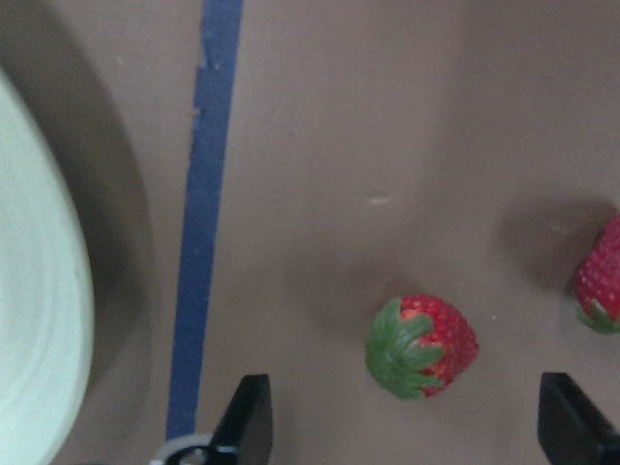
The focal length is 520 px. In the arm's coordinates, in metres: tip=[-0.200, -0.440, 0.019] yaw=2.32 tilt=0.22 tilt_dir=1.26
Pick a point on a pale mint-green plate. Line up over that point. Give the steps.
Pale mint-green plate: at (46, 282)
Spot straight below the gripper: (404, 394)
Error right in the image ≈ -0.097 m
Error up in the image ≈ 0.041 m
Image right, in the arm's axes = (cos(yaw), sin(yaw)) = (cos(2.32), sin(2.32)) = (-0.681, 0.732)
Image up, in the arm's axes = (-sin(yaw), cos(yaw)) = (-0.732, -0.681)
Move = error right * image right + error up * image up = -0.097 * (-0.681, 0.732) + 0.041 * (-0.732, -0.681) = (0.036, -0.099) m
Target = tip + move = (-0.200, -0.440) + (0.036, -0.099) = (-0.164, -0.539) m
Distance to move = sqrt(0.036^2 + (-0.099)^2) = 0.105 m
Lined up already (within 0.02 m)? 0.105 >= 0.02, so no
